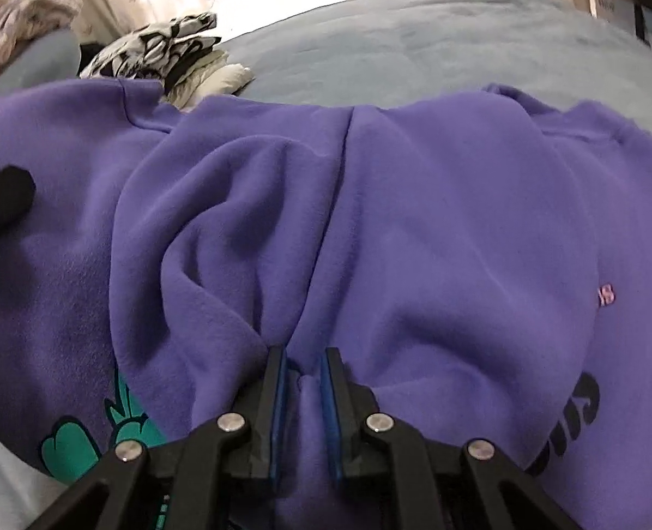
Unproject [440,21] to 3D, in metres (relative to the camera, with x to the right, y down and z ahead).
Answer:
(0.228, -0.464, 0.488)

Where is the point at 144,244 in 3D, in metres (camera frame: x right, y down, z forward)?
(-0.071, -0.009, 0.117)

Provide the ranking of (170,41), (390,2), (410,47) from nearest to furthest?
(170,41), (410,47), (390,2)

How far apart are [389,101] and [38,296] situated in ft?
1.141

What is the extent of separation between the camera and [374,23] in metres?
0.571

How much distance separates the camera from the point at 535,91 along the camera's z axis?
0.878ft

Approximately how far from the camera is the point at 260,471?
6.4 cm

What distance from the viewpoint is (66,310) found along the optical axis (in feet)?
0.344

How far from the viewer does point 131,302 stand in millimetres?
110

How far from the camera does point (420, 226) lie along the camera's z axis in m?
0.144

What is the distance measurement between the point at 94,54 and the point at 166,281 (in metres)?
1.447

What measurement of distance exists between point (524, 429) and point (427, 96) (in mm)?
321

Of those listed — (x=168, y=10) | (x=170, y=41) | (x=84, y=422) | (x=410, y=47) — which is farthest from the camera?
(x=168, y=10)

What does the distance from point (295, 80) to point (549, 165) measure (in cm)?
40.4

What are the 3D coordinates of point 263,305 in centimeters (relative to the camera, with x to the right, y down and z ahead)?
(-2.4, 1.6, 12.8)

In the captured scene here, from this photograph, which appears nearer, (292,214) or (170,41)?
(292,214)

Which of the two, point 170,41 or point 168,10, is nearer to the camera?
point 170,41

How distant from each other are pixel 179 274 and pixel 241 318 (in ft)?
0.095

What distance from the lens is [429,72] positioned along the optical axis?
349mm

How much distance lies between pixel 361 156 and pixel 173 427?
0.150 meters

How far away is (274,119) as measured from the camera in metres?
0.192

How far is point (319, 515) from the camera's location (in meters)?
0.075

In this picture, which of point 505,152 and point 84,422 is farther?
point 505,152
